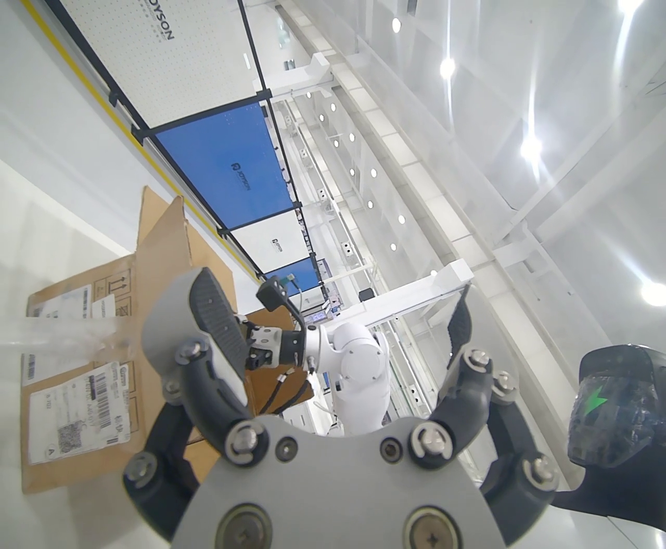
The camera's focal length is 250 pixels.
For this image, determine the depth of the spot at pixel (559, 393). In cm, please. Format: JSON -> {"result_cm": 417.6}
please estimate depth for the box at (77, 364)
In cm, please. Format: JSON -> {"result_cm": 25.1}
Calculate the distance from the box at (77, 364) to the spot at pixel (543, 364). In cm, please. Format: JSON -> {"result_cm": 590.4}
Estimate the distance between the camera and the spot at pixel (179, 504). In cm, please. Format: JSON -> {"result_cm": 6.3}
Is the spot at pixel (251, 250) farther from the camera than the spot at pixel (167, 441)? Format: JSON -> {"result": true}
Please tell me whether the spot at pixel (113, 40) or the spot at pixel (155, 233) is farther from the camera. Format: JSON -> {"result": "spot at pixel (113, 40)"}
Any idea how far the spot at pixel (559, 393) is from the spot at pixel (251, 250)? In cm, please. Format: JSON -> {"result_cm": 580.1}
